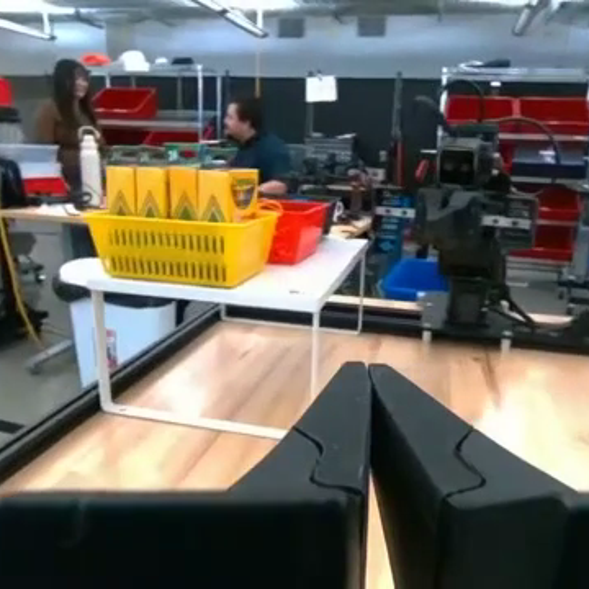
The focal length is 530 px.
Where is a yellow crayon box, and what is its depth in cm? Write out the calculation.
Position in the image: (182, 177)
Edges: (182, 167), (185, 219)
Apparent span = √((185 − 182)² + (219 − 167)²) = 52 px
Physical span ≈ 4.4 cm
Distance = focal length × physical span / apparent span = 530 × 4.4 / 52 = 44.8 cm
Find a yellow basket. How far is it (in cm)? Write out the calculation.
Position in the image: (164, 251)
Edges: (97, 250), (269, 249)
Apparent span = √((269 − 97)² + (250 − 249)²) = 172 px
Physical span ≈ 15.3 cm
Distance = focal length × physical span / apparent span = 530 × 15.3 / 172 = 47.1 cm
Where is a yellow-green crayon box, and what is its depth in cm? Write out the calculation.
Position in the image: (154, 198)
Edges: (152, 167), (152, 216)
Apparent span = 216 − 167 = 49 px
Physical span ≈ 4.1 cm
Distance = focal length × physical span / apparent span = 530 × 4.1 / 49 = 44.3 cm
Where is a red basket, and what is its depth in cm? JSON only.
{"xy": [300, 226], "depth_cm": 54.5}
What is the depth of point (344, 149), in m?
3.626
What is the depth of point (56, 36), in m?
4.570
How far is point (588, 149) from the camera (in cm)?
377.3
